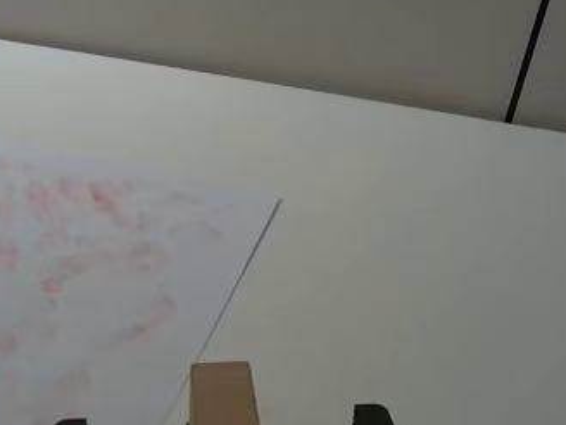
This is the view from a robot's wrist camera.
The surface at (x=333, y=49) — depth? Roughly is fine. It's roughly 49 centimetres from the lens.
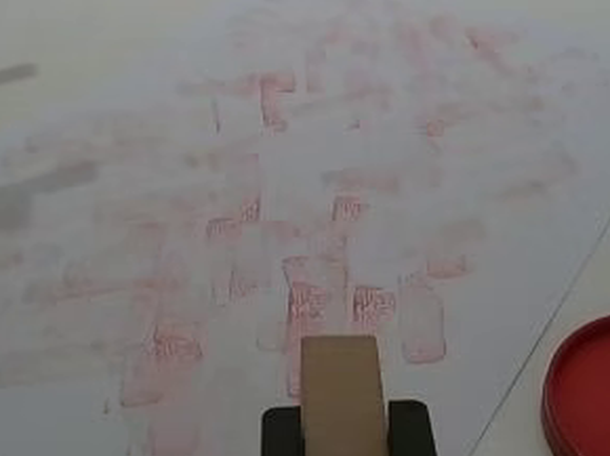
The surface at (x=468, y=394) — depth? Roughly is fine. It's roughly 22 centimetres from the lens.
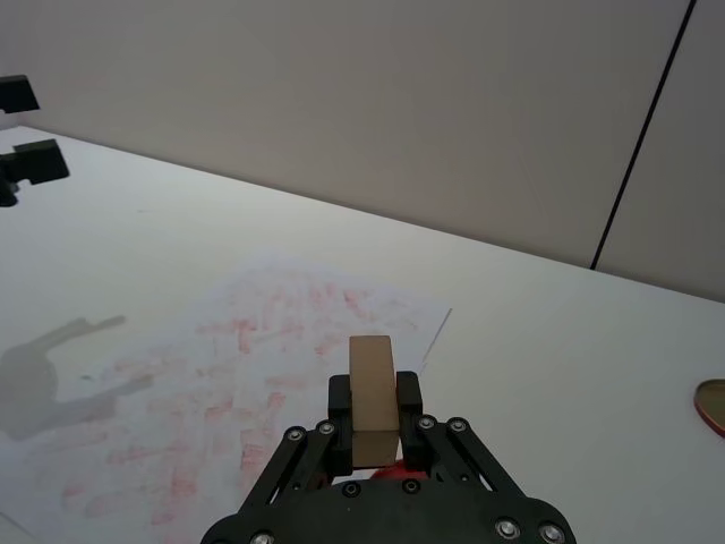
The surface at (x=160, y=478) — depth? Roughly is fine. It's roughly 25 centimetres from the lens.
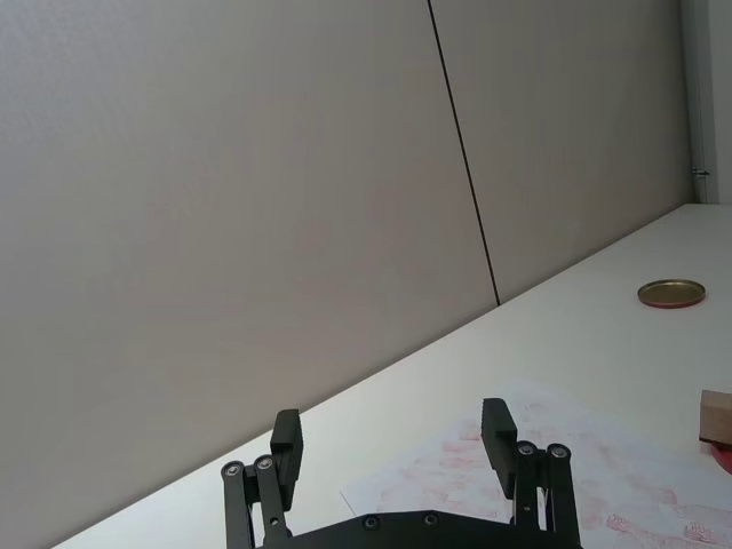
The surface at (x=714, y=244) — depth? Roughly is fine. It's roughly 55 centimetres from the lens.
